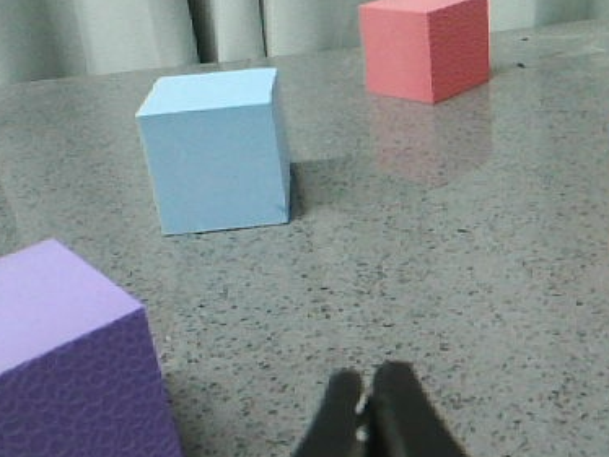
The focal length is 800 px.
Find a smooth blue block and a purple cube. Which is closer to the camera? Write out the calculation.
Smooth blue block: pixel (209, 126), depth ≈ 35.8 cm
Purple cube: pixel (8, 381), depth ≈ 18.5 cm
Depths: 18.5 < 35.8
Closer: purple cube
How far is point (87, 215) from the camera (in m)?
0.413
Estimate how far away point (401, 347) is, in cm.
27.9
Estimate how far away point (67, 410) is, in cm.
19.7
